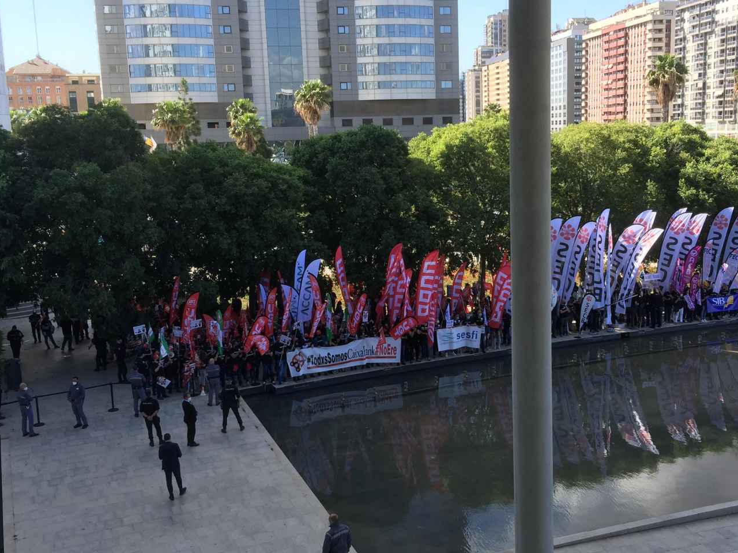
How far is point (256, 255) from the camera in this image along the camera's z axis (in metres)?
25.5

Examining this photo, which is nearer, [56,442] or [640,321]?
[56,442]

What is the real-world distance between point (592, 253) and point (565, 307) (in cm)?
224

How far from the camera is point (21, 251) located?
2284cm

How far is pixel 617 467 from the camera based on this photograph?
1607 cm

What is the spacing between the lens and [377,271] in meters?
27.4

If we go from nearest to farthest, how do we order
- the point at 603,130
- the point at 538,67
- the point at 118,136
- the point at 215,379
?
the point at 538,67 → the point at 215,379 → the point at 118,136 → the point at 603,130

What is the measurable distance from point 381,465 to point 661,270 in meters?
16.7

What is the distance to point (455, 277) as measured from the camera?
26.2 m

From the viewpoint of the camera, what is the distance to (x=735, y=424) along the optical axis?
18193mm

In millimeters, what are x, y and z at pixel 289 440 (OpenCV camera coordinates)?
(-2029, 4194, 19053)

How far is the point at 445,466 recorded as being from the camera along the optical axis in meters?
16.8

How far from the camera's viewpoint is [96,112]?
24610 millimetres

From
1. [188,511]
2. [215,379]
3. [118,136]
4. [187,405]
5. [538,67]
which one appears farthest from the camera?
[118,136]

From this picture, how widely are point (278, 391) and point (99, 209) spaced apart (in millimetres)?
7623

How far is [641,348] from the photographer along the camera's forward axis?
2605 cm

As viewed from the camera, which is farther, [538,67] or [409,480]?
[409,480]

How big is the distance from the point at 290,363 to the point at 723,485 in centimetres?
1284

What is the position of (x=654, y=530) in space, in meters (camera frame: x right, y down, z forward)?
(5.02, 4.47, 12.70)

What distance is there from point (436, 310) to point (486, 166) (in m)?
7.87

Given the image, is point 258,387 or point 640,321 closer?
point 258,387

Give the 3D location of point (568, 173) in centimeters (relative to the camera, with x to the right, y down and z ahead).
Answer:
(869, -448, 3165)

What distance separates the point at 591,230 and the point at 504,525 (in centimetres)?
1474
